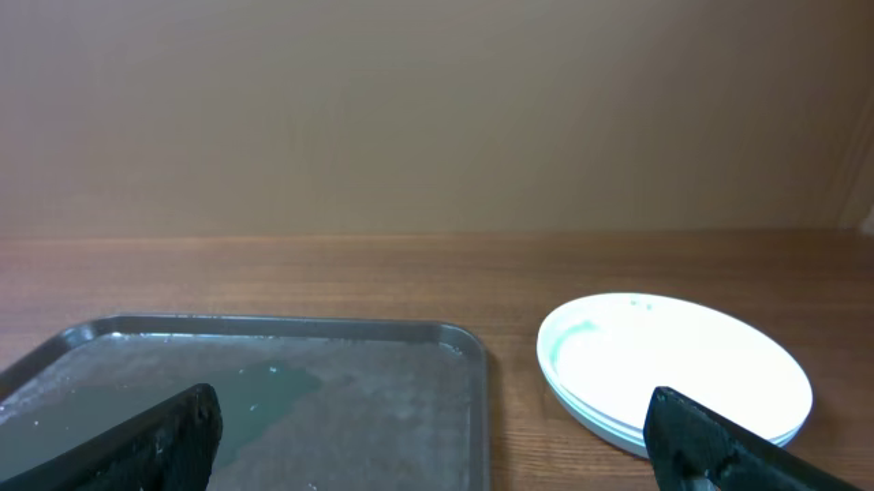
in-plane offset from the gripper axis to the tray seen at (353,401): 64 millimeters left, 184 millimeters down.
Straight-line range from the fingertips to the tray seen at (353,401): 272 millimeters.
